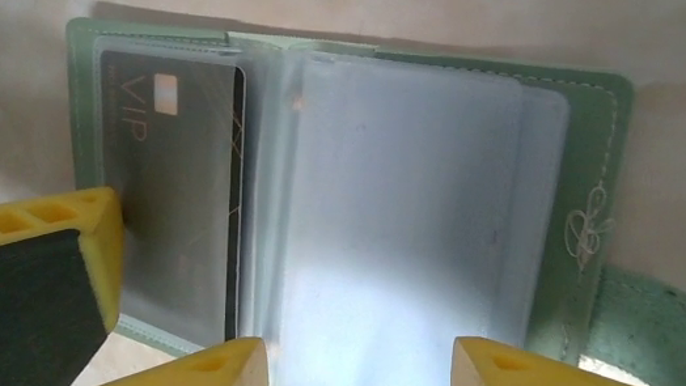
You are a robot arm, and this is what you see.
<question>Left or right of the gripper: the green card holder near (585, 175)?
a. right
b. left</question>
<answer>a</answer>
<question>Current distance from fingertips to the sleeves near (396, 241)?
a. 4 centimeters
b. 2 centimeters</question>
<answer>a</answer>
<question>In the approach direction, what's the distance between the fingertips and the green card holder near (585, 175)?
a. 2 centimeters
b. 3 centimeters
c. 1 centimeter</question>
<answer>b</answer>
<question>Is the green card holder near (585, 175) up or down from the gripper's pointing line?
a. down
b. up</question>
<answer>b</answer>
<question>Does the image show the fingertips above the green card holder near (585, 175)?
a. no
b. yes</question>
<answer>a</answer>
